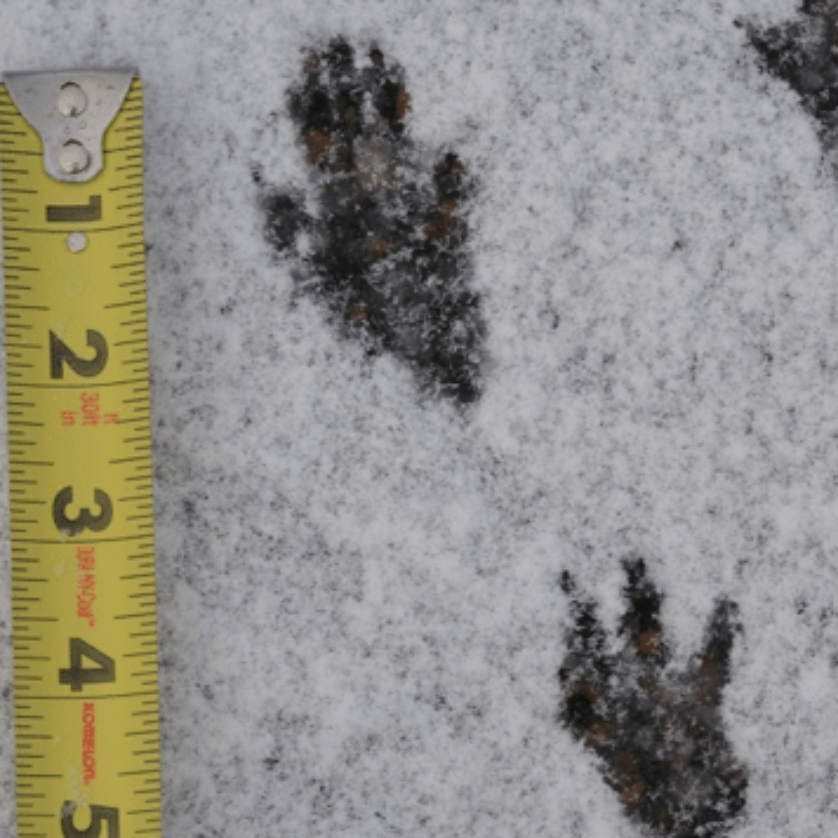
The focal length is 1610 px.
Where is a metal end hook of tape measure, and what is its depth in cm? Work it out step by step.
Pixel: (71, 116)
Endpoints: (64, 74), (81, 182)
Apparent size = sqrt((81 - 64)^2 + (182 - 74)^2) = 109 px
Real size ≈ 1.8 cm
Distance = focal length * real size / apparent size = 1610 * 1.8 / 109 = 26.6 cm
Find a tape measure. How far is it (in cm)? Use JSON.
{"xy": [83, 511], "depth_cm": 26.5}
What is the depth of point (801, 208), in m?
0.28
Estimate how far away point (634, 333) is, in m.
0.28
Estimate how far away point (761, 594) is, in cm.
27.9
